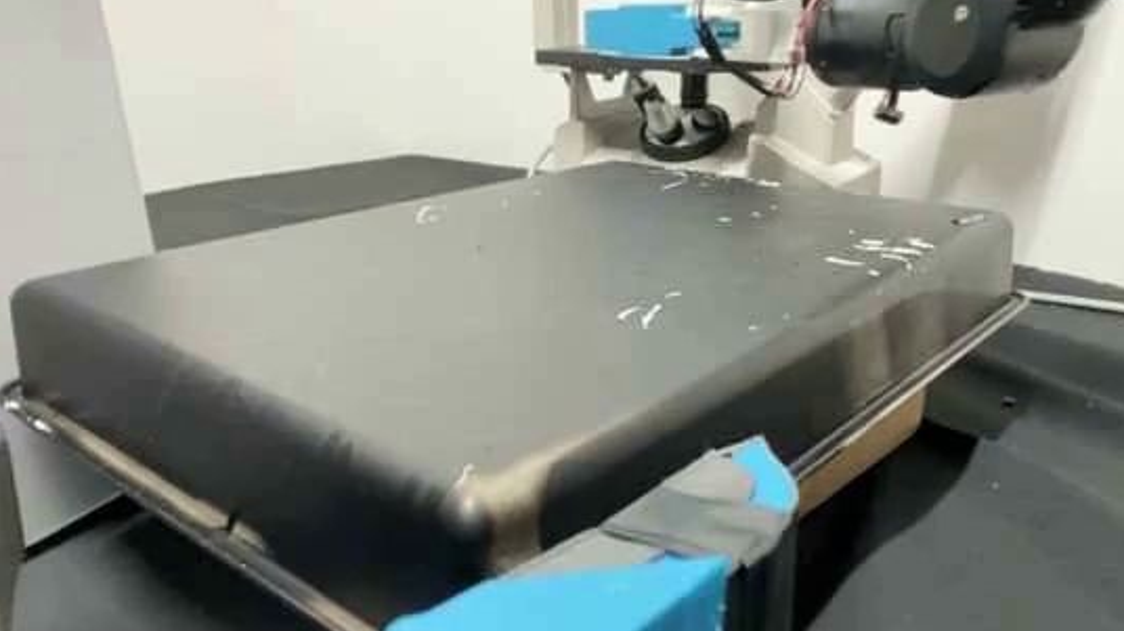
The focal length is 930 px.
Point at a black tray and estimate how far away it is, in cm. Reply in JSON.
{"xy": [483, 319], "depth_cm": 31.4}
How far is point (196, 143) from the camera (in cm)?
118.2
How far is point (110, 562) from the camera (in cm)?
39.2
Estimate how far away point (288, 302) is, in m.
0.331
